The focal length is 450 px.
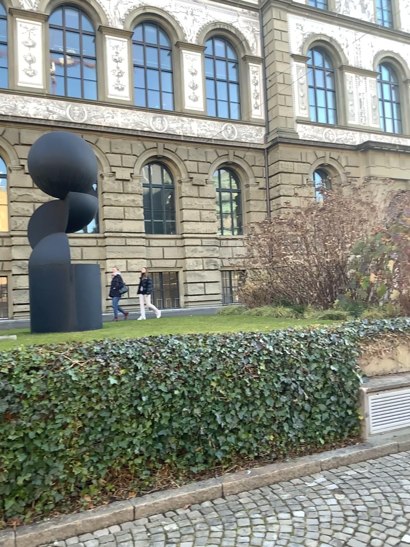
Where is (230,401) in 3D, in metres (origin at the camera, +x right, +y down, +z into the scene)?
(0.24, 1.21, 4.10)

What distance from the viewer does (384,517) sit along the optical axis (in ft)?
10.5

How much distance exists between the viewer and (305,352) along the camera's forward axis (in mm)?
4586

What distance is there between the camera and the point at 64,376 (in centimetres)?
352

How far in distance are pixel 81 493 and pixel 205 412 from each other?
3.81 feet

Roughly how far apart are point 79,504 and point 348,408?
2717 millimetres

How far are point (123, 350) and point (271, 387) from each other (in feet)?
4.78

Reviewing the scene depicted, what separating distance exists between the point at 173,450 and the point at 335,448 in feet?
5.38

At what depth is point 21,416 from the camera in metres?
3.33

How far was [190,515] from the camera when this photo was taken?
10.8 ft

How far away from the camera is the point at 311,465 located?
4043 mm

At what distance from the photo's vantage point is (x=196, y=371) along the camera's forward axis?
4035 mm

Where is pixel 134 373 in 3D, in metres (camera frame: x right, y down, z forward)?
(-0.58, 0.88, 3.77)

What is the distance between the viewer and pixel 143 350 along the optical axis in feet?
12.9

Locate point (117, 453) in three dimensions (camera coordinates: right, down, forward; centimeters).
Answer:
(-69, 147, 359)

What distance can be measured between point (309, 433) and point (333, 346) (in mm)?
907

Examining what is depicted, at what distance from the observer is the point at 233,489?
363 centimetres
